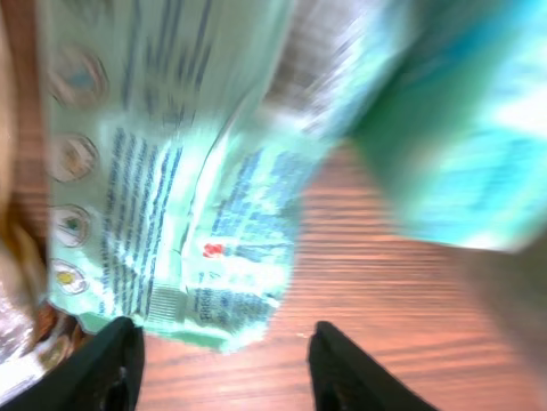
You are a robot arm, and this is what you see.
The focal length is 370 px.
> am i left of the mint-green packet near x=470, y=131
yes
